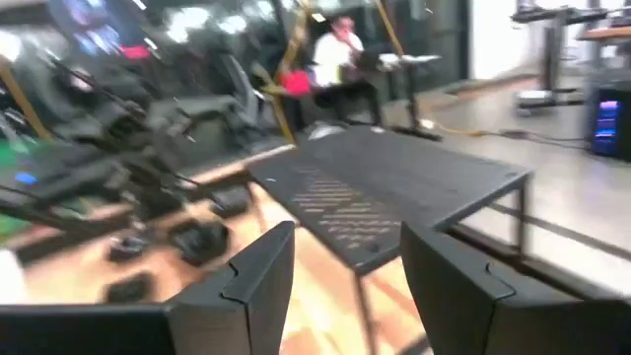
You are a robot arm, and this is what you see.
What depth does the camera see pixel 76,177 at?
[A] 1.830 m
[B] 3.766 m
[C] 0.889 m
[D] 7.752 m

C

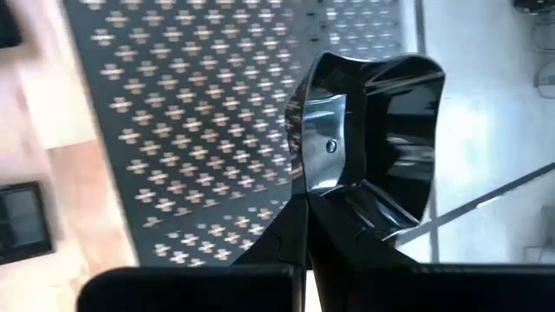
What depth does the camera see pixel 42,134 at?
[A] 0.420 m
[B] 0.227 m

B

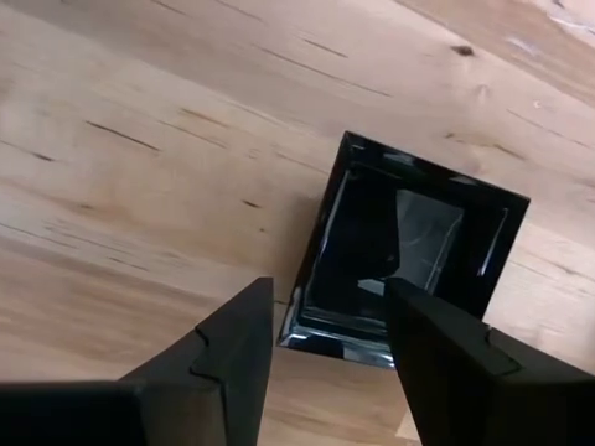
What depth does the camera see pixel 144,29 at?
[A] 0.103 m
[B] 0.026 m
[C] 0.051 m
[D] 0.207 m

A

